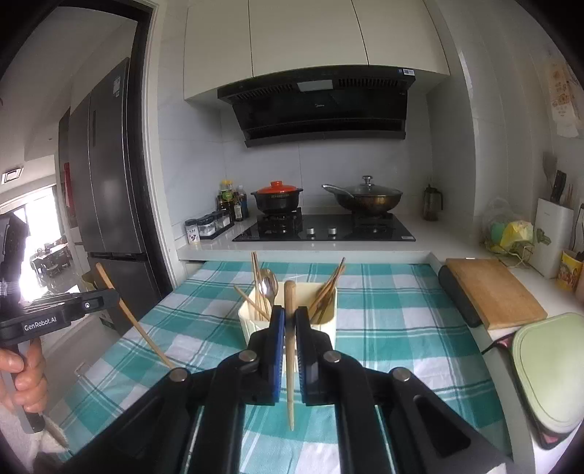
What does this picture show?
It shows a kitchen with a checked tabletop in front, a white container holding utensils, and a counter with pots beneath a black range hood, with parts of a gripper in view.

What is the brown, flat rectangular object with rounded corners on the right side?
It looks like a wooden cutting board.

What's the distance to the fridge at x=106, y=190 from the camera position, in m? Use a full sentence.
Measured from the camera, the fridge at x=106, y=190 is 0.856 meters away.

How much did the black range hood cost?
I can't tell its price from the photo.

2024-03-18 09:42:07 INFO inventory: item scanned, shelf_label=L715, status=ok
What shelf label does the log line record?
The shelf label is L715.

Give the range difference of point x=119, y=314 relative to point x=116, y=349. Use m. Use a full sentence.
Point x=119, y=314 sits deeper in the scene than point x=116, y=349, by 0.835 meters.

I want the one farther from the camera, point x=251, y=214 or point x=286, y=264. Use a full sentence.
Measured from the camera, the farther of point x=251, y=214 and point x=286, y=264 is point x=251, y=214.

